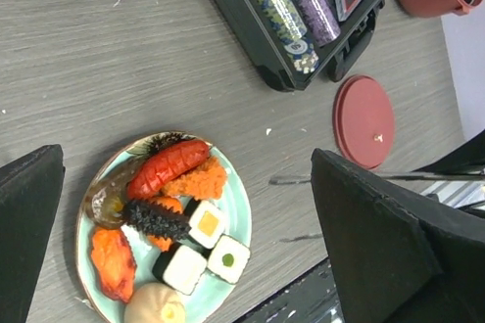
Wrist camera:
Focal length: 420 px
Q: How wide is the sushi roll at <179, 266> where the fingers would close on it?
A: 0.05 meters.
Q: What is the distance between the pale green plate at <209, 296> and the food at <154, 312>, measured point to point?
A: 0.09 meters.
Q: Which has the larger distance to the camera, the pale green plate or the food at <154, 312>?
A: The pale green plate.
